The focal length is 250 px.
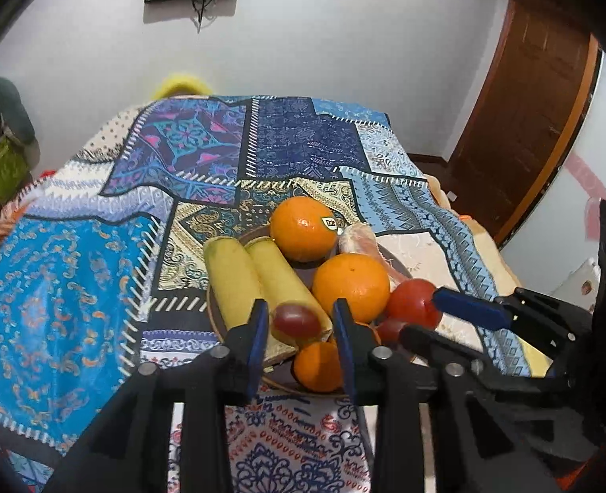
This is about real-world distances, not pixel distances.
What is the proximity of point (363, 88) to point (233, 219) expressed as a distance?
1.38 meters

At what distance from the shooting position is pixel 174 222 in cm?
24.4

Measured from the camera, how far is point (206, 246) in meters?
0.19

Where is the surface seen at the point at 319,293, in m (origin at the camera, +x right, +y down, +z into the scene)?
(0.013, 0.036, 0.186)

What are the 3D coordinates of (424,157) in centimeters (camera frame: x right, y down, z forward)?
(107.4, -78.2, 187.5)

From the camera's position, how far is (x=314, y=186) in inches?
13.35

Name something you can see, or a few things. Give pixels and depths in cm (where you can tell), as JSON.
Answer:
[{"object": "wooden door", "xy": [532, 127]}, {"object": "bananas", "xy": [238, 282], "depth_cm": 16.3}, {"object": "plate", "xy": [214, 318], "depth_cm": 17.0}, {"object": "tomato", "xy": [413, 306], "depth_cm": 16.8}]

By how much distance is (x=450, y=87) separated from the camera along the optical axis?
1.34 metres

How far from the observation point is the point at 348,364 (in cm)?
7.8

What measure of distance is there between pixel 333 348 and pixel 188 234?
18.9 centimetres

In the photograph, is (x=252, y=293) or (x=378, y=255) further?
(x=378, y=255)

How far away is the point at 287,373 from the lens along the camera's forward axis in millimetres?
151

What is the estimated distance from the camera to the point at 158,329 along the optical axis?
6.53 inches

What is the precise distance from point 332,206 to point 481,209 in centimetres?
199.4

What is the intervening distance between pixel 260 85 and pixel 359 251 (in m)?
1.16

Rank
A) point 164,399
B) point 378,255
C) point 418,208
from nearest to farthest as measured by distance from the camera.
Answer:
point 164,399, point 378,255, point 418,208

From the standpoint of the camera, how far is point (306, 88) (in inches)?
44.12

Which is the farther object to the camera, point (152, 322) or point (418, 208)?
point (418, 208)
